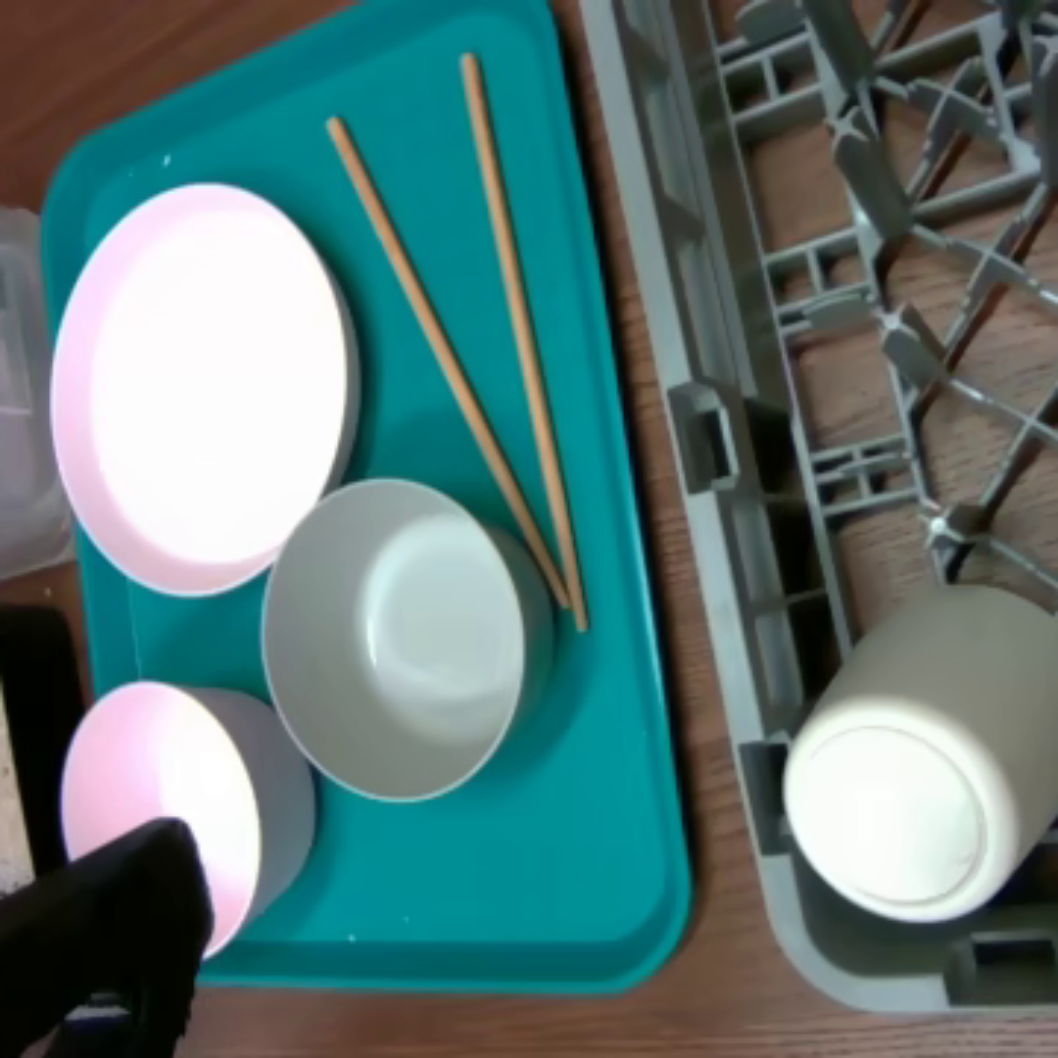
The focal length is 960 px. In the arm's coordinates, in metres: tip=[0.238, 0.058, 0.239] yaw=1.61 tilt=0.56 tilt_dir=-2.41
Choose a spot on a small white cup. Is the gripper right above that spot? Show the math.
Small white cup: pixel (944, 780)
Spot straight below the gripper: (883, 666)
Offset right in the picture ≈ 0.016 m
Offset up in the picture ≈ -0.023 m
Picture right, in the arm's axes = (cos(yaw), sin(yaw)) = (cos(1.61), sin(1.61)) = (-0.039, 0.999)
Picture up, in the arm's axes = (-sin(yaw), cos(yaw)) = (-0.999, -0.039)
Move = offset right * picture right + offset up * picture up = 0.016 * (-0.039, 0.999) + (-0.023) * (-0.999, -0.039) = (0.022, 0.017) m
New position = tip + move = (0.238, 0.058) + (0.022, 0.017) = (0.260, 0.075) m
Distance to move = sqrt(0.022^2 + 0.017^2) = 0.028 m
Lined up (within 0.02 m)? 0.028 >= 0.02, so no
